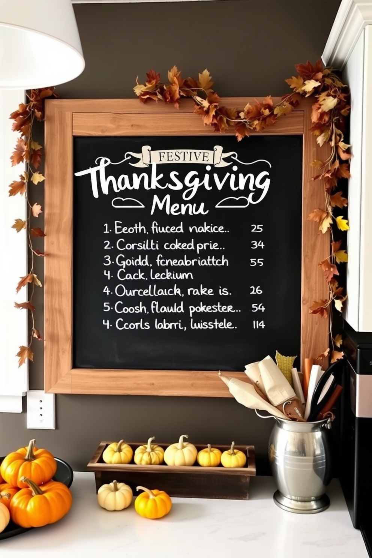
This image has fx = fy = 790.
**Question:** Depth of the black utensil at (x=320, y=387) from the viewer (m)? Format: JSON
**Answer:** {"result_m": 1.642}

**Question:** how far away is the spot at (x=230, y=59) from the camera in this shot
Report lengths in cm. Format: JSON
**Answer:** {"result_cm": 178.2}

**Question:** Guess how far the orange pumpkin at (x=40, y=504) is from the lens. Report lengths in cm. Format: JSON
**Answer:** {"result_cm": 154.9}

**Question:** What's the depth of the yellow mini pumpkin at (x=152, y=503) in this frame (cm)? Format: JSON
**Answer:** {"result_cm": 159.2}

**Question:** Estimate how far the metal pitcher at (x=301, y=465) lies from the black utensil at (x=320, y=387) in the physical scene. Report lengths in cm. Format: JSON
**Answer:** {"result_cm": 16.3}

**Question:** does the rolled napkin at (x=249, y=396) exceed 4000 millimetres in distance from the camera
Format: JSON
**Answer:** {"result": false}

